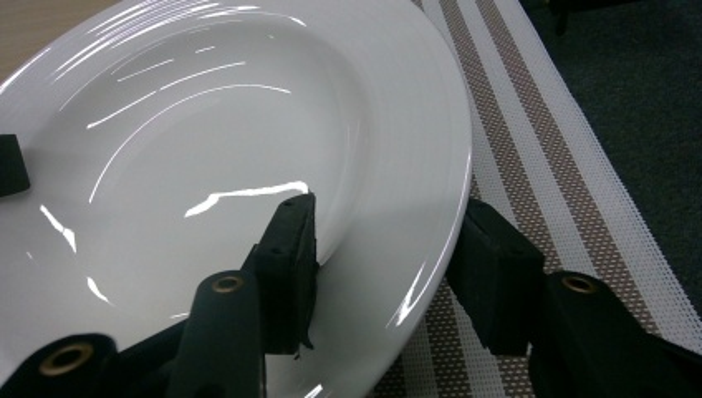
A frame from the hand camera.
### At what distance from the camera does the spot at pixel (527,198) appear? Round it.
16 cm.

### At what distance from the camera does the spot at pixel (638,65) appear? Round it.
105 cm.

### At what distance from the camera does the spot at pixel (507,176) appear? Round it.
17 cm.

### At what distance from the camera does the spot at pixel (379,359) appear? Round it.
7 cm.

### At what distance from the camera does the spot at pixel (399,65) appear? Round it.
11 cm.

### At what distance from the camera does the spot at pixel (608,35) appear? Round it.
113 cm.

